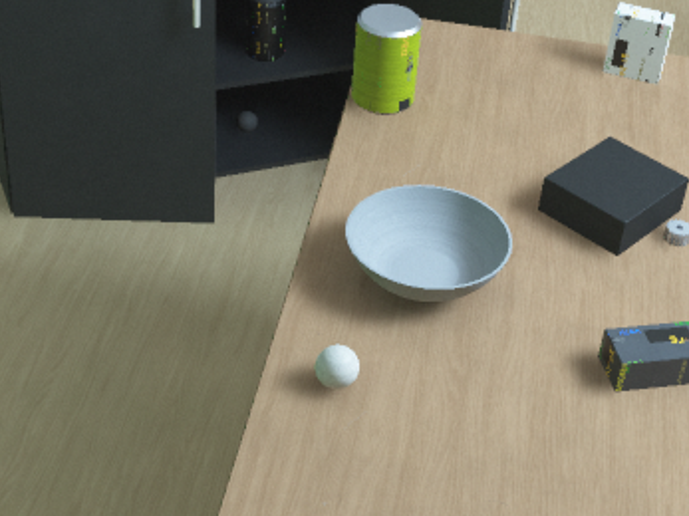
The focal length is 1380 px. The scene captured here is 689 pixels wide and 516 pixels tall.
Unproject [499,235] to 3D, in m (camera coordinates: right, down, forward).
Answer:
(0.155, -0.023, 1.375)

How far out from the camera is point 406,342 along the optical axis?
130.2 centimetres

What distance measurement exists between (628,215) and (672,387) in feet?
0.695

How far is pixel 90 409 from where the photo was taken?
2.191m

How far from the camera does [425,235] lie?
141.5 cm

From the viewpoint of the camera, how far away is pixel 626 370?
4.098ft

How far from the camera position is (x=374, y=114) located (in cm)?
160.4

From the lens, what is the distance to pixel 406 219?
1.415 meters

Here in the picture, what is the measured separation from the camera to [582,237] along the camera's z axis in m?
1.446

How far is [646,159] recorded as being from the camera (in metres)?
1.487

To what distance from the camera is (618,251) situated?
1418 millimetres

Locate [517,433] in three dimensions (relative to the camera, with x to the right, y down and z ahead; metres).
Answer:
(0.153, 0.156, 1.218)

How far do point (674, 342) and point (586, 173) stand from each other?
25.9cm

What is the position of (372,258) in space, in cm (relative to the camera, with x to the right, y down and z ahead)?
(2.8, 0.1, 137.7)
